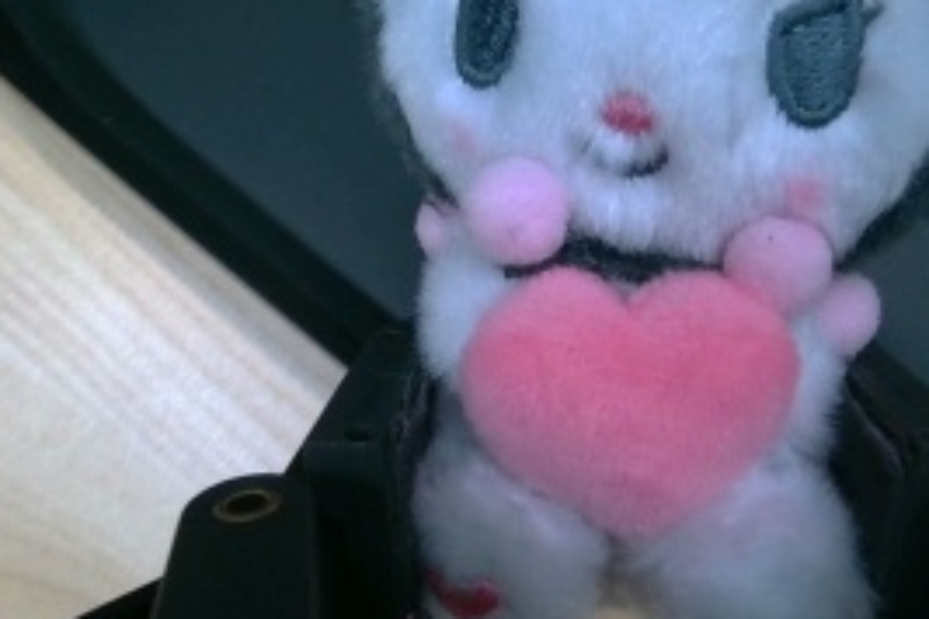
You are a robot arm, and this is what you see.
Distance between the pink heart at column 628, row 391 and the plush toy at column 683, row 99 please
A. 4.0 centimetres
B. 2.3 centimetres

B

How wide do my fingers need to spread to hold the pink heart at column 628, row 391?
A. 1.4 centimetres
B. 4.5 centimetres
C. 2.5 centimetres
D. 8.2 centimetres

C

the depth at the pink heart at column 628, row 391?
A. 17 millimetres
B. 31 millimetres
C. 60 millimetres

C

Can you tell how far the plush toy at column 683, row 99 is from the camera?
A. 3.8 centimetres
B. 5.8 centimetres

B

